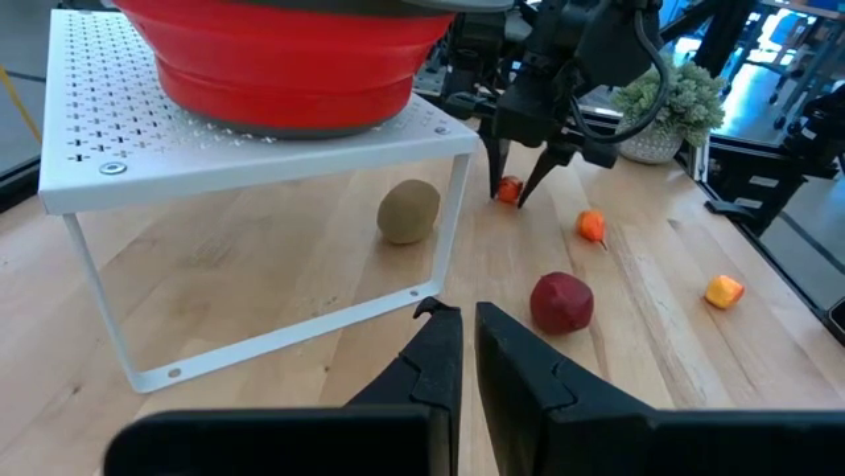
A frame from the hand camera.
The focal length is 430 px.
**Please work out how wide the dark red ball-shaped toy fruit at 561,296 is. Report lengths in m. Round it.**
0.05 m

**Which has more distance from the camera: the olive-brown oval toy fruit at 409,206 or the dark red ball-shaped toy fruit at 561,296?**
The olive-brown oval toy fruit

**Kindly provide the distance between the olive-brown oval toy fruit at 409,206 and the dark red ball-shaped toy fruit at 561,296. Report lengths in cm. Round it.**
15 cm

